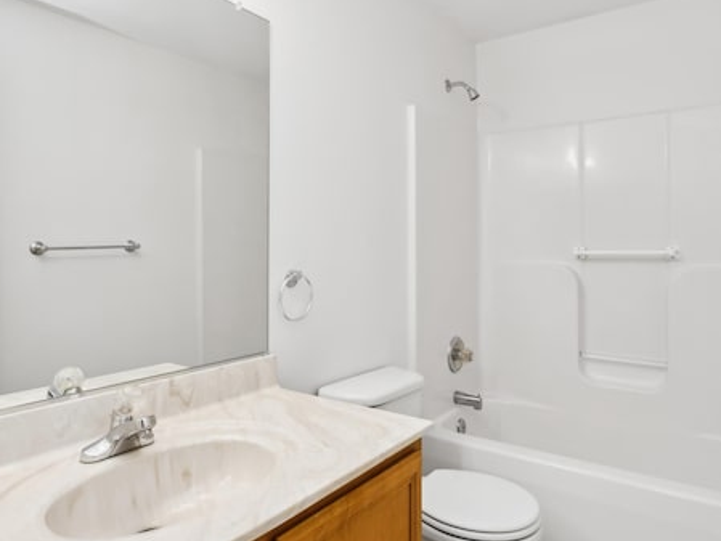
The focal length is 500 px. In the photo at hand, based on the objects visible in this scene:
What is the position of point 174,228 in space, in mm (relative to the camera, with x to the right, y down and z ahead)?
(-489, -111, 1303)

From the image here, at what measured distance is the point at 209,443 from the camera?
111 cm

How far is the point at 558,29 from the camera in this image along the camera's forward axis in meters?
2.58

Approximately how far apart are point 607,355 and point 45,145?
8.10ft

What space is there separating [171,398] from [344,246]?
2.79 ft

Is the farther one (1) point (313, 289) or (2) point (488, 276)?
(2) point (488, 276)

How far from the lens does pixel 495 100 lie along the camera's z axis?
2784mm

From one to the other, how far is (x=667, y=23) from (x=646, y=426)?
1.89 metres

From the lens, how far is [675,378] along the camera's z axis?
231 centimetres

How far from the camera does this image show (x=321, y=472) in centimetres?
92

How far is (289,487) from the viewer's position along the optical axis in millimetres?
869

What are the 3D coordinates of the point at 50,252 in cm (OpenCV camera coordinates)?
(-66, -4, 105)

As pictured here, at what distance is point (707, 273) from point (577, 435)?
0.97 meters

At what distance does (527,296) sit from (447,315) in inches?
20.2

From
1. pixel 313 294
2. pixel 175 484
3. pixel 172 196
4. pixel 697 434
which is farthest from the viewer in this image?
pixel 697 434

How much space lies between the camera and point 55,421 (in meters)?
1.03

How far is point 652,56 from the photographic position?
2344mm

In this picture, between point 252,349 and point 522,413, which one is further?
point 522,413

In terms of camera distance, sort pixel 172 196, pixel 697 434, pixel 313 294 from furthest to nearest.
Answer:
pixel 697 434, pixel 313 294, pixel 172 196

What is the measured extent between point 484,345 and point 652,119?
55.9 inches

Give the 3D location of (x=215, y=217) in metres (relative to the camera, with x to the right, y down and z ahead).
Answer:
(-0.41, -0.15, 1.41)

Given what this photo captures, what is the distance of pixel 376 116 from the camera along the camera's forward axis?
2011 millimetres
